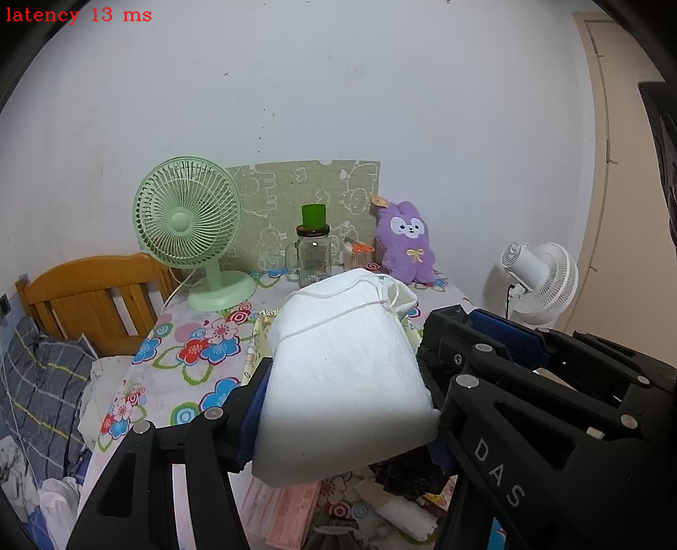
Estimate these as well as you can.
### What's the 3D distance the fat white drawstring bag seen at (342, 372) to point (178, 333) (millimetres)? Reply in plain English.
The straight-line distance between the fat white drawstring bag seen at (342, 372) and point (178, 333) is 485 mm.

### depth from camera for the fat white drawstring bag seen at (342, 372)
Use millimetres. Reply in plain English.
The range from the camera to the fat white drawstring bag seen at (342, 372) is 84 mm.

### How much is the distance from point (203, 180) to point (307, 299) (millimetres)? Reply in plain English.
The segment joining point (203, 180) and point (307, 299) has a length of 380 mm.

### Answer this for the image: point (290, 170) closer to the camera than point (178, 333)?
No.

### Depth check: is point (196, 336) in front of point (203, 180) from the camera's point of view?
No.

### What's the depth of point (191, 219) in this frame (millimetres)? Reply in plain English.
The depth of point (191, 219) is 377 mm.

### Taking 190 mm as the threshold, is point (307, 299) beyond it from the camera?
No.

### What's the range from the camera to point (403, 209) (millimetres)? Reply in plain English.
From the look of it, point (403, 209) is 640 mm from the camera.

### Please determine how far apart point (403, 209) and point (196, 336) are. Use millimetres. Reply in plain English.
The distance from point (403, 209) to point (196, 336) is 568 mm.

